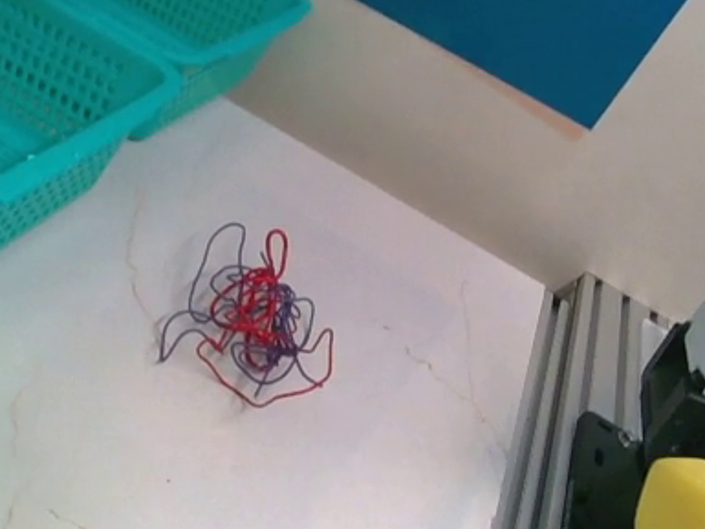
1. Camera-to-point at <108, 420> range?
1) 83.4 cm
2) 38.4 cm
2)
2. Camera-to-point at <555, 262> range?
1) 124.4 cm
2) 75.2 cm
2)
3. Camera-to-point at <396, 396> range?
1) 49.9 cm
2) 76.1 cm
1)
